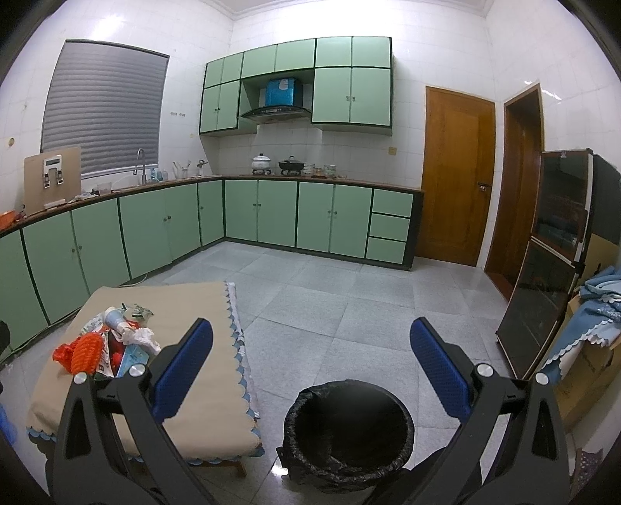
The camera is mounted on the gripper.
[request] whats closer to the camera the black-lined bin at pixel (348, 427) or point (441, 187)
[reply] The nearer one is the black-lined bin at pixel (348, 427).
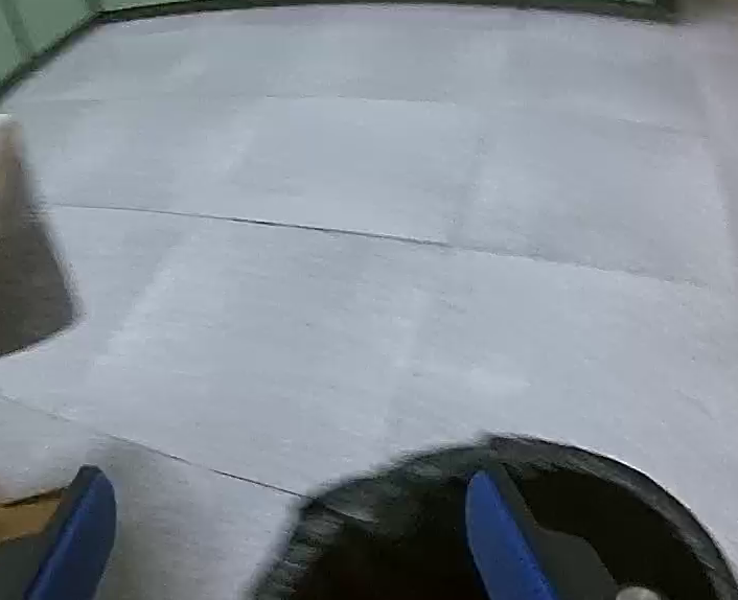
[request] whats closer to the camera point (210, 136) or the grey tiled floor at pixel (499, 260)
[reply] The nearer one is the grey tiled floor at pixel (499, 260).
